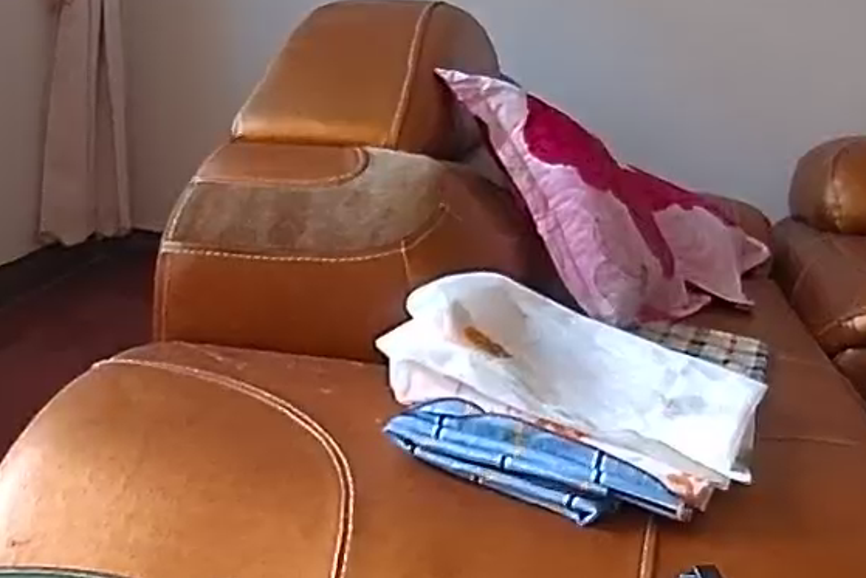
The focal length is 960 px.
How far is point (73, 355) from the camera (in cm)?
210.2
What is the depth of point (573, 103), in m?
2.530
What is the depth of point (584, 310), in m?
1.419
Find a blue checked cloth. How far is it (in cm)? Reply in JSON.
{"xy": [504, 453], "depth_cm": 88.0}
